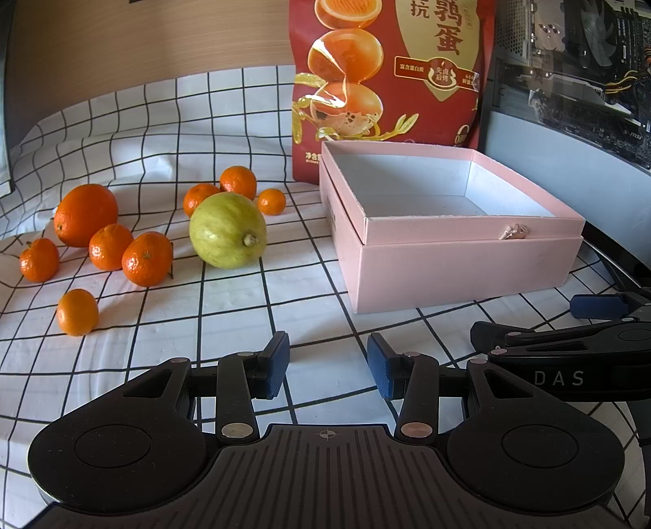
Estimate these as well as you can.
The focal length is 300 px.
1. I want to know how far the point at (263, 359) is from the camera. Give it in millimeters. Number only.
106
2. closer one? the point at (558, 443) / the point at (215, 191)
point at (558, 443)
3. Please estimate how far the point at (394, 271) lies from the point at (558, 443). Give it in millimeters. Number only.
137
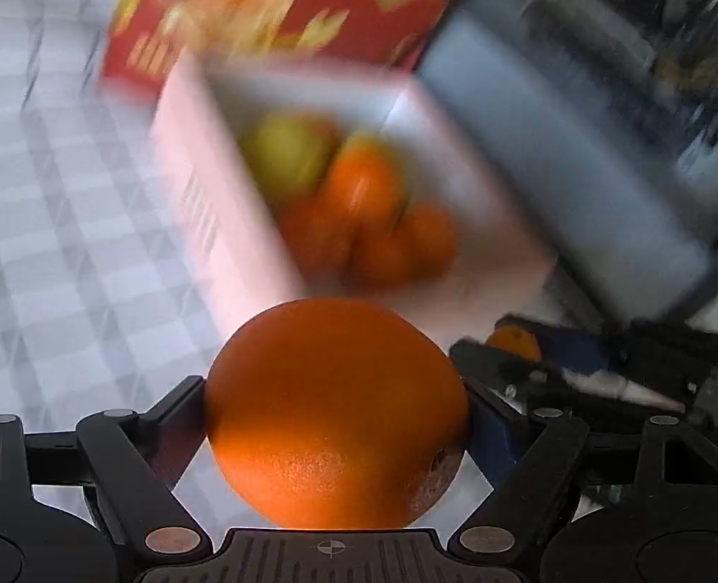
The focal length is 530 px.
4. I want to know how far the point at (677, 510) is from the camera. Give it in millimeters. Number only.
63
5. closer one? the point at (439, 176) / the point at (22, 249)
point at (22, 249)
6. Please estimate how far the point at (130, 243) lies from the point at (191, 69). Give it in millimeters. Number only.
106
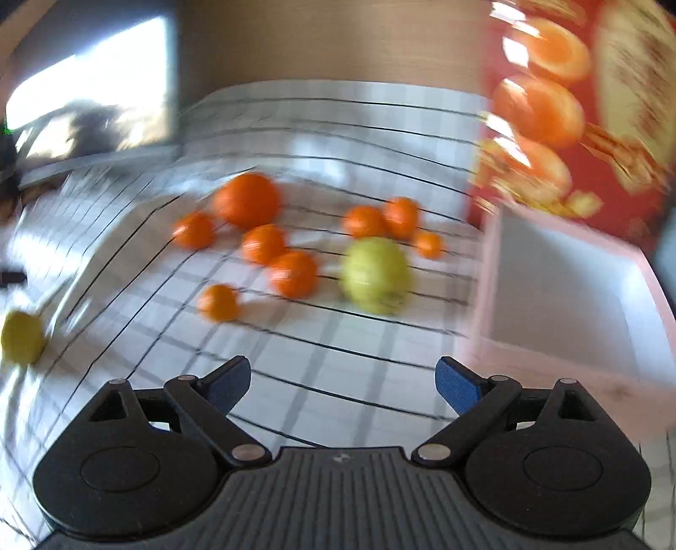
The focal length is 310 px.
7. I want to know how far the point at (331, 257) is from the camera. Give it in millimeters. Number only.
326
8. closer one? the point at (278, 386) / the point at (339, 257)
point at (278, 386)
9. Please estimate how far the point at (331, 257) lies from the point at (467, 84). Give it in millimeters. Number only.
280
